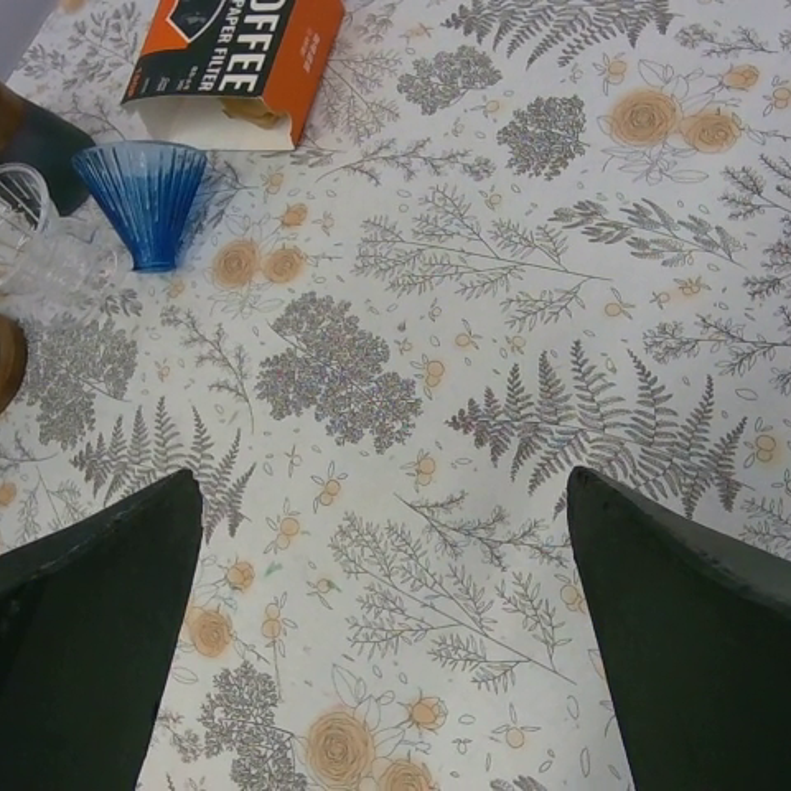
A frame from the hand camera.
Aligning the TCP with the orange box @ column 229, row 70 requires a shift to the left.
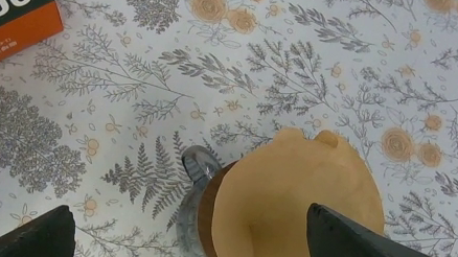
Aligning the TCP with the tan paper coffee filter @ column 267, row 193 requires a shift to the right.
